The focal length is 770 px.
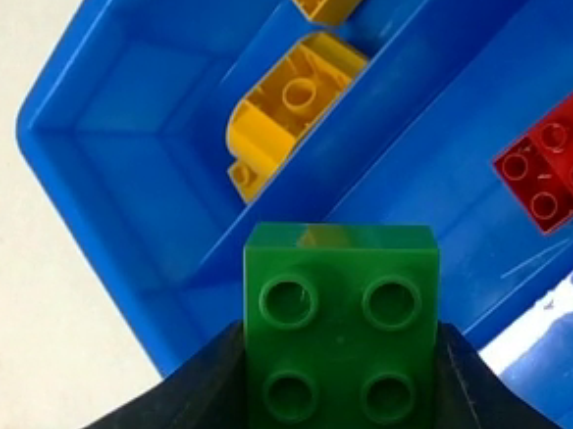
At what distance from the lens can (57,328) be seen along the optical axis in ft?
1.44

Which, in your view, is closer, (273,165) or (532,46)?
(532,46)

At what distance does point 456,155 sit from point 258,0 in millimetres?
106

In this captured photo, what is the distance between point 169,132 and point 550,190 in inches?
7.12

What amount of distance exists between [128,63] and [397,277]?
0.21 metres

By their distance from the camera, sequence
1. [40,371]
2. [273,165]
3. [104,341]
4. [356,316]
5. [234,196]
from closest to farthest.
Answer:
[356,316]
[273,165]
[234,196]
[104,341]
[40,371]

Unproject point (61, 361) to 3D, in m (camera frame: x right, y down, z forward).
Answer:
(-0.123, 0.082, 0.439)

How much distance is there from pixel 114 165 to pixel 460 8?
0.505 feet

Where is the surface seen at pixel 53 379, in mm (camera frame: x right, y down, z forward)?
(-129, 93, 445)

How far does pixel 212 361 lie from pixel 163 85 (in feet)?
0.74

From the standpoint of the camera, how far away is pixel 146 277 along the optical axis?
0.942 ft

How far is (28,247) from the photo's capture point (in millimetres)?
451

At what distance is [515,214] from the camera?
27.3 cm

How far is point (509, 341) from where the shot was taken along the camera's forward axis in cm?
27.6

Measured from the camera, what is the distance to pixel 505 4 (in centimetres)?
25.9

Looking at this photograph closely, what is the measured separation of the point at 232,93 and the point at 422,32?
0.13 m

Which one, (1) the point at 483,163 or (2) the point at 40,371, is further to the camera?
(2) the point at 40,371

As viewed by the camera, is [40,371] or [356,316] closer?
[356,316]

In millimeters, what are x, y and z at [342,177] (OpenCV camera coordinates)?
(22, -14, 299)

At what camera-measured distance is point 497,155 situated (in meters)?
0.26

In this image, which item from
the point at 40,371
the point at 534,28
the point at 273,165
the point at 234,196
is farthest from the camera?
the point at 40,371

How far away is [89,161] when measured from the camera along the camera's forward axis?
315 millimetres

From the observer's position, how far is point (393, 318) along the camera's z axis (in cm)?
12.4
